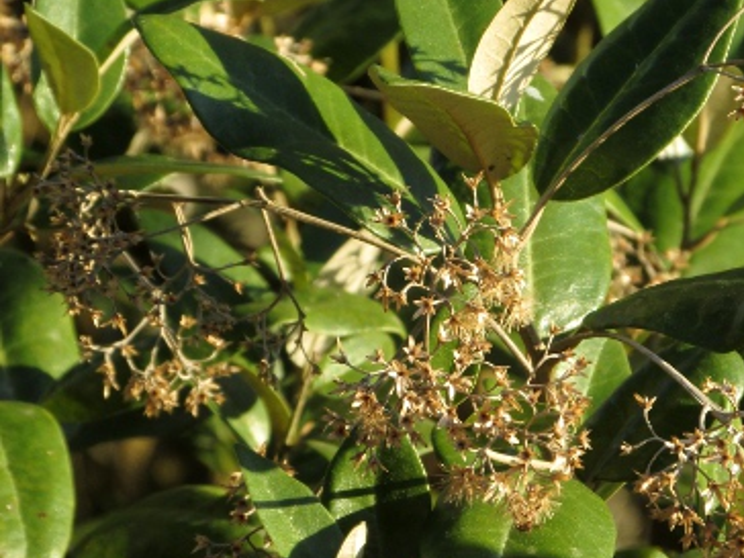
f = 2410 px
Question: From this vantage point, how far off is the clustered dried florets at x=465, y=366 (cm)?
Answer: 53.3 centimetres.

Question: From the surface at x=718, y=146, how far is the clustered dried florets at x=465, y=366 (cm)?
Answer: 21.9 centimetres.

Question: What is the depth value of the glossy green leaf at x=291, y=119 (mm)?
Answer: 574 millimetres.

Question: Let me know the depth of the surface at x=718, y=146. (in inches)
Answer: 28.6 inches.

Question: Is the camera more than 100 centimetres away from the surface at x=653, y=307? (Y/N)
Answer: N.

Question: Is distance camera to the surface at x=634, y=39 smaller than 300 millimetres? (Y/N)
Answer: N.

